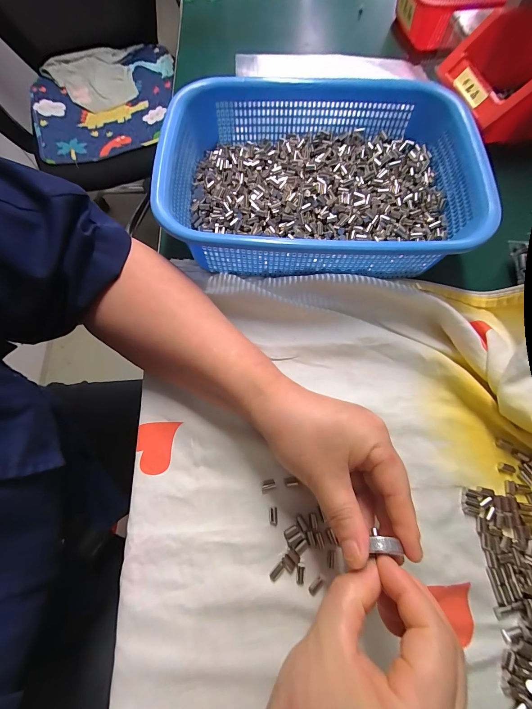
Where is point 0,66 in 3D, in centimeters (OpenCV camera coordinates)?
(-76.9, -83.4, 84.2)

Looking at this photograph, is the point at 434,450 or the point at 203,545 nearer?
the point at 203,545

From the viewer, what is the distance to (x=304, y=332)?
0.884ft

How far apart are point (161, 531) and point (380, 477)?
166mm

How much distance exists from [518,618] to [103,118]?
126.6cm

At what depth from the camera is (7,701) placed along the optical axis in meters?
0.16

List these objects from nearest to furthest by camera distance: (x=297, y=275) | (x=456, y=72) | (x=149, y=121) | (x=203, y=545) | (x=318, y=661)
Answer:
(x=318, y=661), (x=203, y=545), (x=297, y=275), (x=456, y=72), (x=149, y=121)

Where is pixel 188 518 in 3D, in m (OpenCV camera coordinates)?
(-0.060, 0.127, 0.225)

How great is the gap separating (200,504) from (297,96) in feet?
1.31

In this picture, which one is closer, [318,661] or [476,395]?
[318,661]

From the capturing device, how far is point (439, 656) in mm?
124

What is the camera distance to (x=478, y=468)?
237 millimetres

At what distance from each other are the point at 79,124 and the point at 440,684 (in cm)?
125.9

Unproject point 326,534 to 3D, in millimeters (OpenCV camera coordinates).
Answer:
(46, 137, 220)

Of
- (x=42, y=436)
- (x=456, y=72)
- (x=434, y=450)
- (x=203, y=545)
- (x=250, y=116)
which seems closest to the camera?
(x=42, y=436)

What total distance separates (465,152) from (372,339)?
19.3 centimetres

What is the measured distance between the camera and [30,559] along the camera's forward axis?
19.0 centimetres

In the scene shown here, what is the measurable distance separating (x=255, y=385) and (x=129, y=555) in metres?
0.16

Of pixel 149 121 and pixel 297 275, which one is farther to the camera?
pixel 149 121

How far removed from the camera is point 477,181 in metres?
0.25

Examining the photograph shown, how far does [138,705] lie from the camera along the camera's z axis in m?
0.19

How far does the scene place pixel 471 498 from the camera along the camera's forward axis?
229 mm

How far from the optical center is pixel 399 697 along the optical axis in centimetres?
11.7
